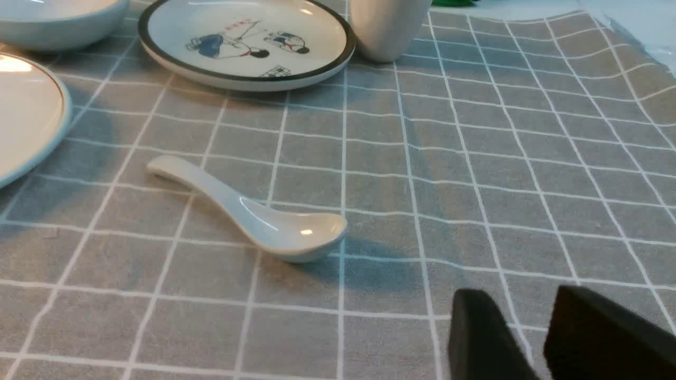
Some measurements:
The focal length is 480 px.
<question>Report the depth value at the spoon @ (254, 214). No need to be exact.</question>
<answer>Approx. 30 centimeters.</answer>
<question>Let me know the depth of pixel (71, 127). No need to be exact.</question>
<answer>Approx. 34 centimeters.</answer>
<question>How far away from the viewer does pixel (7, 83) sit? No need to be exact.</question>
<answer>Approx. 35 centimeters.</answer>
